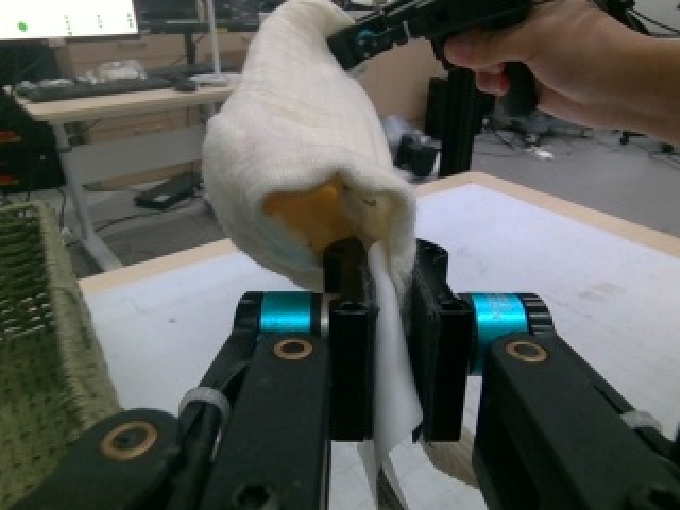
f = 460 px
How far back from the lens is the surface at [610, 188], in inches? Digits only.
101.3
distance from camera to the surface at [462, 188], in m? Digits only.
0.724
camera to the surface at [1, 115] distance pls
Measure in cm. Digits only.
229.8
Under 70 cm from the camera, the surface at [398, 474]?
Yes
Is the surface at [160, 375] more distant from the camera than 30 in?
No
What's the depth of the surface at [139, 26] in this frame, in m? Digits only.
1.582
